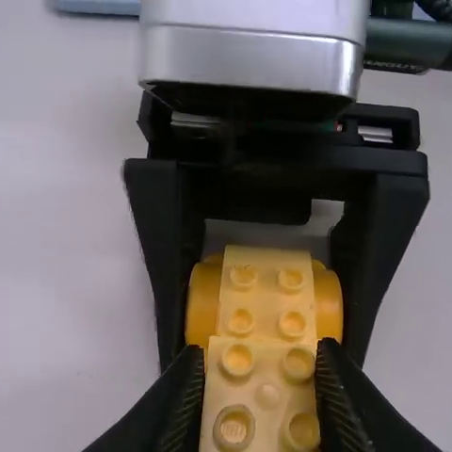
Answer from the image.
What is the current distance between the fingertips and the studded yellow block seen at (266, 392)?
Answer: about 0.010 metres
